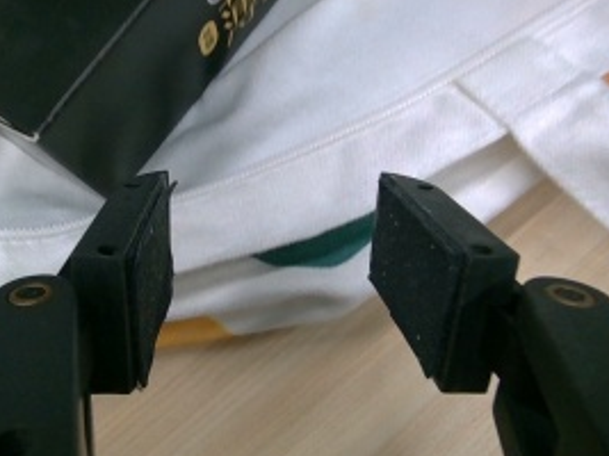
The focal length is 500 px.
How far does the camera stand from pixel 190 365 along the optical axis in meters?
0.148

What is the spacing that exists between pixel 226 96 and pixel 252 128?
0.014 metres

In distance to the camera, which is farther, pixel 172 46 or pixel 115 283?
pixel 172 46

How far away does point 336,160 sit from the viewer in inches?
5.57

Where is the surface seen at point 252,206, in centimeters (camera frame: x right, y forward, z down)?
(-1.5, 13.5, -0.6)

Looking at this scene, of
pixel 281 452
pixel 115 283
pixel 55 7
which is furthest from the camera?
pixel 281 452

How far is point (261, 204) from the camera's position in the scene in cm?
13.5

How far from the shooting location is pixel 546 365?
0.216 feet

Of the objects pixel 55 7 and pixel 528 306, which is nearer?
pixel 528 306

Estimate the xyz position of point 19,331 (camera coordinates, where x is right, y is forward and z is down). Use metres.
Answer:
(-0.036, 0.059, 0.013)

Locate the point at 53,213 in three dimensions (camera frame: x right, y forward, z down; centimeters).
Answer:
(-7.7, 14.4, -0.4)

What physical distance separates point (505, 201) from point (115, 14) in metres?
0.113

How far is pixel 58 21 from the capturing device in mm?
109

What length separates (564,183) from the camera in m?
0.132

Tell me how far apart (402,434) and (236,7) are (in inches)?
5.25

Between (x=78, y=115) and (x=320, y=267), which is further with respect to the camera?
(x=320, y=267)

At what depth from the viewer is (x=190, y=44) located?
136 mm

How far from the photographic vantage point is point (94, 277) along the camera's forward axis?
7.1 centimetres

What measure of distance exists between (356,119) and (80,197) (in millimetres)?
90

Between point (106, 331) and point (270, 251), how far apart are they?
6.3 cm

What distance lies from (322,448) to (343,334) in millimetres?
32

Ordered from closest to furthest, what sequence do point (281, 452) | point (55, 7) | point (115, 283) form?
point (115, 283), point (55, 7), point (281, 452)

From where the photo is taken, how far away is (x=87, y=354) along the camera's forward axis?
69 mm
